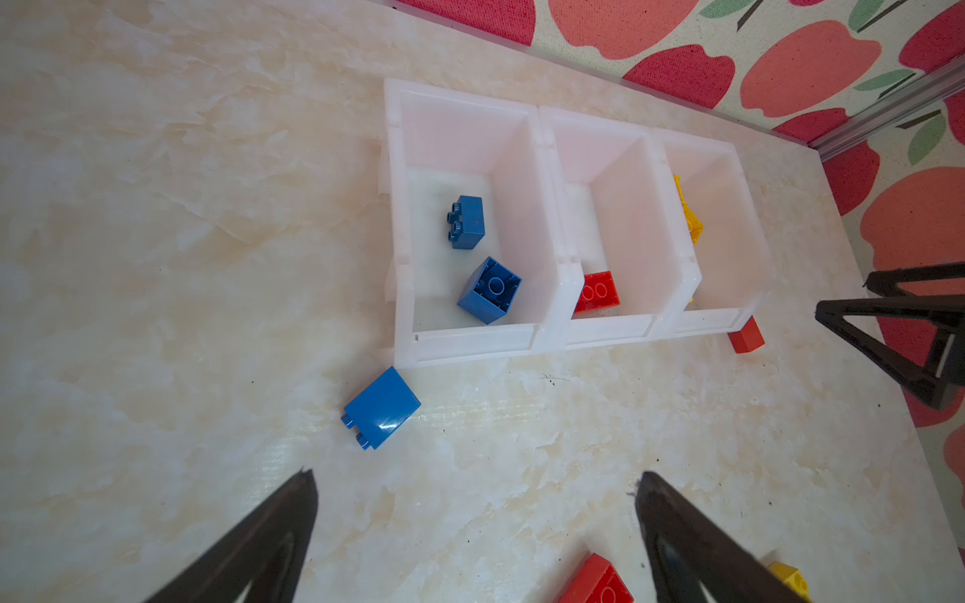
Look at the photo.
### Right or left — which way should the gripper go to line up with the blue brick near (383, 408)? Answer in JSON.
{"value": "left"}

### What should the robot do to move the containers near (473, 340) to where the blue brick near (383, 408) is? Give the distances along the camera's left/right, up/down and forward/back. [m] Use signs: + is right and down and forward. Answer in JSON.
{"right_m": -0.059, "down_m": 0.038, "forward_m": -0.023}

